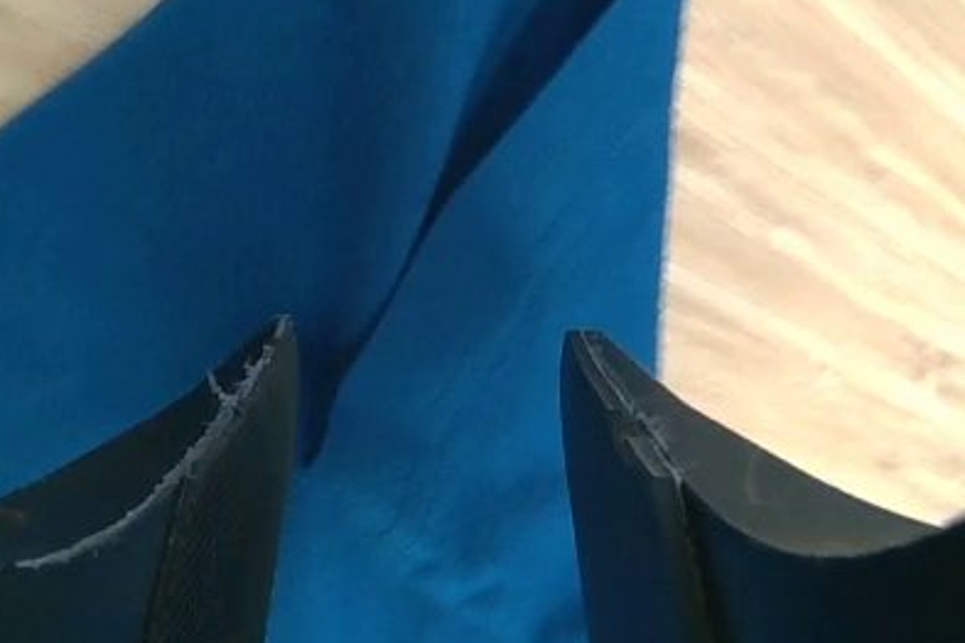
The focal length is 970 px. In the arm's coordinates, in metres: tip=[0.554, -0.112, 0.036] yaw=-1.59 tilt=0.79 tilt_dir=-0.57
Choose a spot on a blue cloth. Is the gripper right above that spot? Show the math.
Blue cloth: pixel (386, 126)
Where the gripper would land: (398, 322)
Gap right in the image ≈ -0.002 m
Gap up in the image ≈ 0.033 m
Image right, in the arm's axes = (cos(yaw), sin(yaw)) = (cos(-1.59), sin(-1.59)) = (-0.019, -1.000)
Image up, in the arm's axes = (-sin(yaw), cos(yaw)) = (1.000, -0.019)
Move = gap right · image right + gap up · image up = -0.002 · (-0.019, -1.000) + 0.033 · (1.000, -0.019) = (0.033, 0.001) m
New position = tip + move = (0.554, -0.112) + (0.033, 0.001) = (0.587, -0.111) m
Length of the move = √(0.033² + 0.001²) = 0.033 m
Lined up (within 0.02 m)? 0.033 ≥ 0.02, so no
